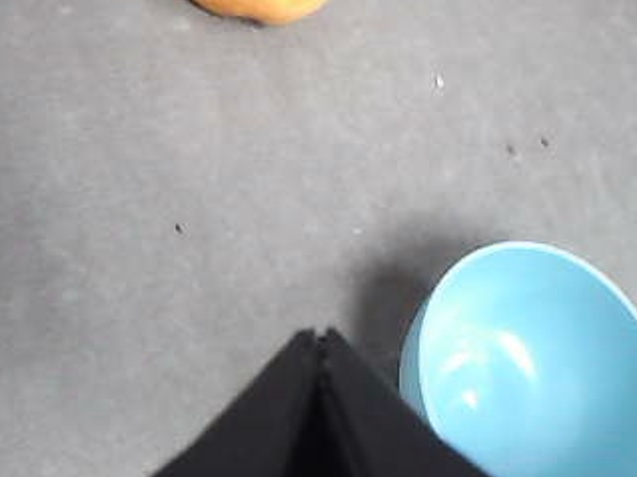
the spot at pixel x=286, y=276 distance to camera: 40 centimeters
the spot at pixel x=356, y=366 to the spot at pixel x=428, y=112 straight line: 36 centimeters
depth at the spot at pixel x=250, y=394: 11 centimeters
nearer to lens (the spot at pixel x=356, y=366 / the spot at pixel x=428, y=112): the spot at pixel x=356, y=366
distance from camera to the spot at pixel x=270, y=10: 42 centimeters
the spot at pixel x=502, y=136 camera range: 48 centimeters
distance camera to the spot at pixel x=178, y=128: 41 centimeters
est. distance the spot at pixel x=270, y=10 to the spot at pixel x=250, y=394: 34 centimeters
